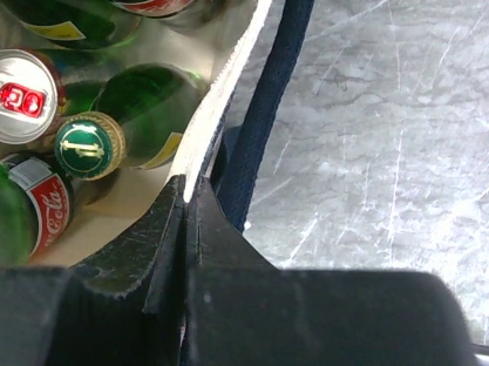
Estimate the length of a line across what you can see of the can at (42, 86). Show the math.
Physical size ≈ 5.6 cm
Opposite edges: (42, 49), (42, 148)
Size in the image = 148 - 49 = 99 px
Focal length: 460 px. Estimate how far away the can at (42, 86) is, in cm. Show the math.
Distance = focal length × physical size / size in the image = 460 × 5.6 / 99 = 26.0 cm
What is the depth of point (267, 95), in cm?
23.2
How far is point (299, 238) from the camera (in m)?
0.380
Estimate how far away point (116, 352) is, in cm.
5.3
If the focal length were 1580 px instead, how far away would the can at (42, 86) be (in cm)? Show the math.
Distance = focal length × physical size / size in the image = 1580 × 5.6 / 99 = 89.4 cm
